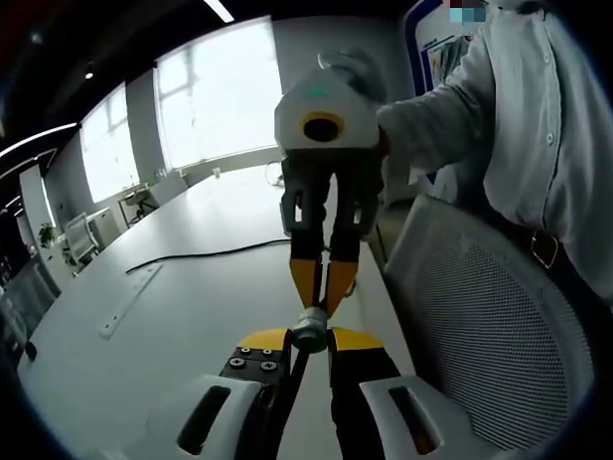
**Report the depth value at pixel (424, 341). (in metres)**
Somewhere near 0.23 meters.

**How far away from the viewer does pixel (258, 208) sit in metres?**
It's roughly 0.82 meters from the lens.

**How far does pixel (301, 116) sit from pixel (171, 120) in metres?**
approx 3.07 meters

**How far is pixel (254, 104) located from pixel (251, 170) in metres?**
Straight line: 0.93 meters.

